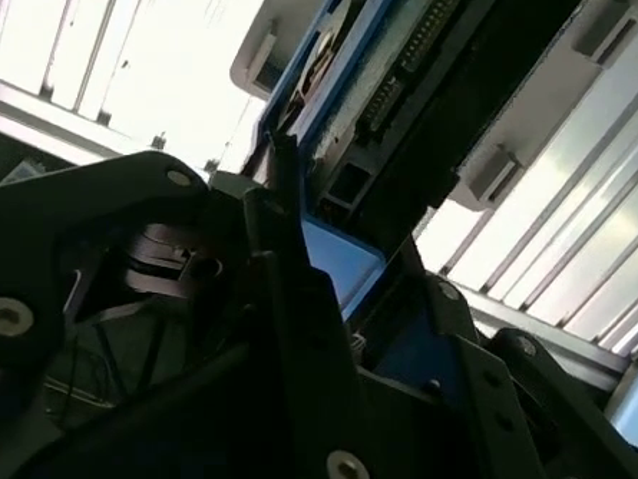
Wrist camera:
- Relative to the surface at column 346, row 420, how far back does the surface at column 284, row 258 sit?
- 27 mm
- depth check: the surface at column 208, row 410 vs the surface at column 62, row 19, which is farther
[A] the surface at column 208, row 410 [B] the surface at column 62, row 19
- B
- I want the depth gap: how far behind the surface at column 19, row 379 is the surface at column 298, row 188?
[A] 15 mm [B] 65 mm [C] 7 mm [D] 32 mm
- B
